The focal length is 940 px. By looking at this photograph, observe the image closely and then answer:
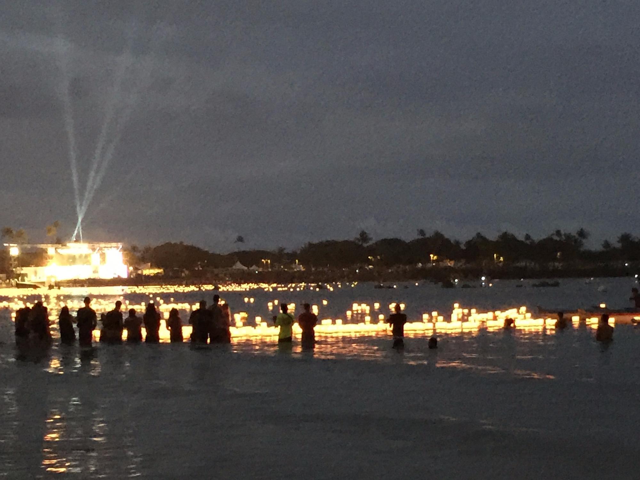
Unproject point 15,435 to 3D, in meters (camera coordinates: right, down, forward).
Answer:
(-3.58, 2.30, 11.02)

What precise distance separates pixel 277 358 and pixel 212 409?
706 cm

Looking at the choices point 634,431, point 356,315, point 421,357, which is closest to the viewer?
point 634,431

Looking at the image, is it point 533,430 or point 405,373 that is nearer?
point 533,430

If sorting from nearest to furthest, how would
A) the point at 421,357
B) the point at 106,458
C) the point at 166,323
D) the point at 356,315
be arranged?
the point at 106,458, the point at 421,357, the point at 166,323, the point at 356,315

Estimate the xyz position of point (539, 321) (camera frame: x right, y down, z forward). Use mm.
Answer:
(8017, 2965, 34250)

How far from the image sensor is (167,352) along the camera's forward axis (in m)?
21.4

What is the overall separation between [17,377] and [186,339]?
940 cm

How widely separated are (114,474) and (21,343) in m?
16.2

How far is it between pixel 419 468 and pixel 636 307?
89.6ft

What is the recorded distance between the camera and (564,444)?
1087 centimetres

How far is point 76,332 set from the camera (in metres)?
34.1

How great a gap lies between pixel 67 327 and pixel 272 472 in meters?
15.3

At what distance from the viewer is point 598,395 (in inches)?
594

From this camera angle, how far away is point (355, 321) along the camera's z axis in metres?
45.1

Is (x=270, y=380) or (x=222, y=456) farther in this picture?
(x=270, y=380)

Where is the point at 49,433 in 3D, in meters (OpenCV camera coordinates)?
(-3.23, 2.31, 11.20)

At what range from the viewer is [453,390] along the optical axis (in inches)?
600

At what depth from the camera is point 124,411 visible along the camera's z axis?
12898mm

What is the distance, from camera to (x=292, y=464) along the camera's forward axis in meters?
9.60

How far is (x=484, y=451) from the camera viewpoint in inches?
408

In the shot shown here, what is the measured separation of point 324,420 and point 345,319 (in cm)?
3533

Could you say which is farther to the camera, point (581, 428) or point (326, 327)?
point (326, 327)
